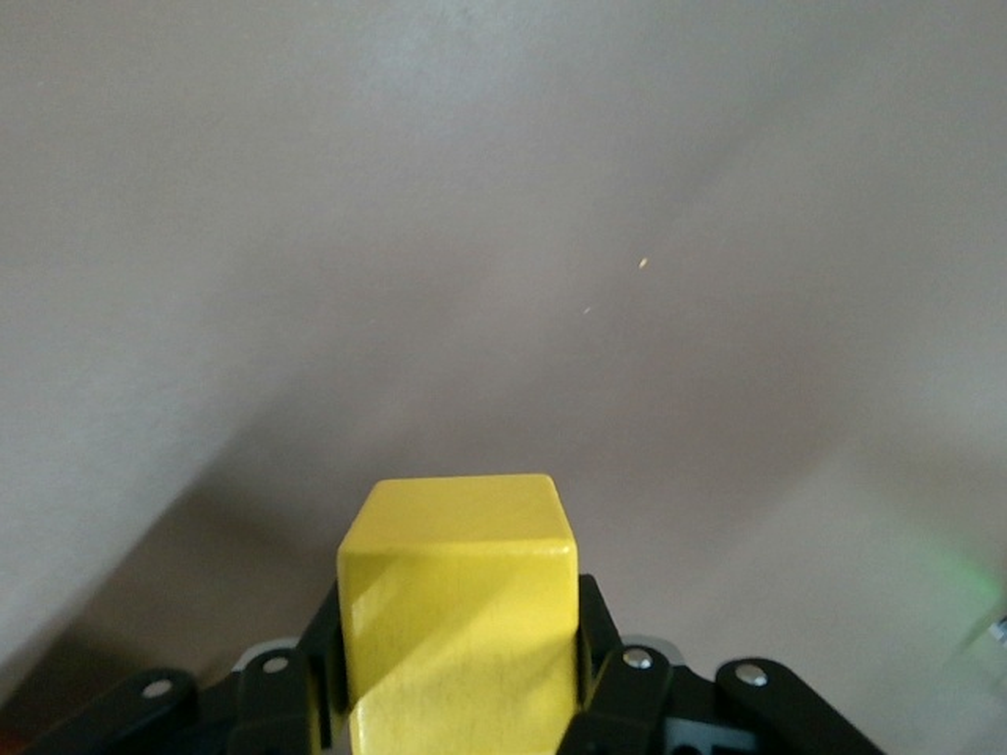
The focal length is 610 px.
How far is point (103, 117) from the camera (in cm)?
30.4
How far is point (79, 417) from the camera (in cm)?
34.8
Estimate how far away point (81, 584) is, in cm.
38.1
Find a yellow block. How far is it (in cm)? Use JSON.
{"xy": [457, 565], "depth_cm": 12.2}
